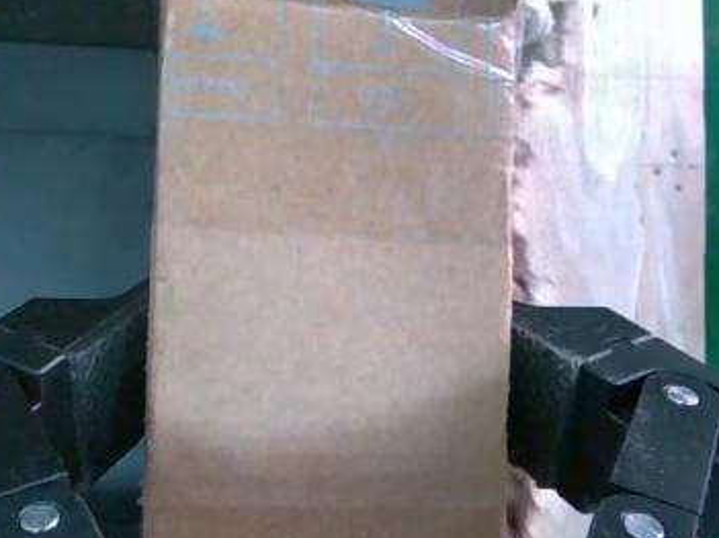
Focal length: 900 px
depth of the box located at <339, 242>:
12.6cm
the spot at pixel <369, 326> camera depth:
12.8cm
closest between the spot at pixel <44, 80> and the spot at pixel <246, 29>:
the spot at pixel <246, 29>
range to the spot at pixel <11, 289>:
44.6cm
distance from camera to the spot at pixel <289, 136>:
12.4cm
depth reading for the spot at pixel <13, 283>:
44.6cm
